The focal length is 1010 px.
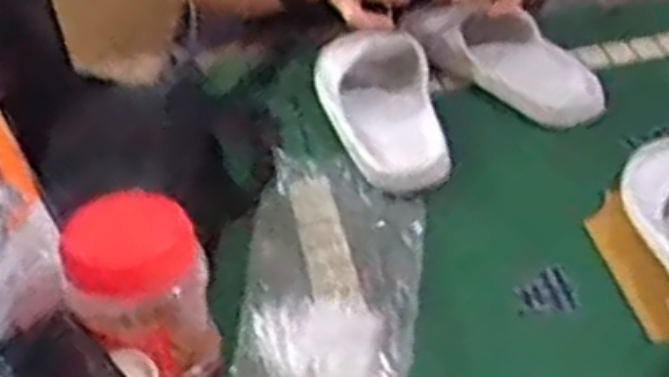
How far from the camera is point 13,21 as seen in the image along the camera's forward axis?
917 mm

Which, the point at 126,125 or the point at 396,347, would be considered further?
the point at 126,125

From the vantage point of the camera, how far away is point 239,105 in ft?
3.231

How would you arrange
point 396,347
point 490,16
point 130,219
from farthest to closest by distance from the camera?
point 490,16, point 396,347, point 130,219

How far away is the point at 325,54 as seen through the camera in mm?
1055

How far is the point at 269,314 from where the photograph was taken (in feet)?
2.570

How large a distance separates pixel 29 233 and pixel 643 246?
18.59 inches

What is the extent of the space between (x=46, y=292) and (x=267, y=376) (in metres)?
0.170

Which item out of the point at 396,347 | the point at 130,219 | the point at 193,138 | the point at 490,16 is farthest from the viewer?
the point at 490,16

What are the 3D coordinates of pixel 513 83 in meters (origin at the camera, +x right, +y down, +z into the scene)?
(0.177, -0.104, 0.998)

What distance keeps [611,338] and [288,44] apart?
1.722 ft

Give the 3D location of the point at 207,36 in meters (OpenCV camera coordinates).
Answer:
(-0.141, -0.170, 1.175)

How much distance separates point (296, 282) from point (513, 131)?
29.7 cm

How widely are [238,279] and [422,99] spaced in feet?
0.927

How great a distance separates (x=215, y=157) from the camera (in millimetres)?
933

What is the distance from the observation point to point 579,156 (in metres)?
0.968

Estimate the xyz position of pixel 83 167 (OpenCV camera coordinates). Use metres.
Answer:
(-0.232, -0.019, 0.978)

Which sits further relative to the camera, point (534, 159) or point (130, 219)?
point (534, 159)

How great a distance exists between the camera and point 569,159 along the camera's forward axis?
3.171 ft

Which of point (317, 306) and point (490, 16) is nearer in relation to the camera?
point (317, 306)

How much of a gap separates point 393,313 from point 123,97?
1.110ft

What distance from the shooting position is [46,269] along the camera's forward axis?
75.5 cm

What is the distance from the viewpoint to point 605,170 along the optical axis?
94.0 centimetres
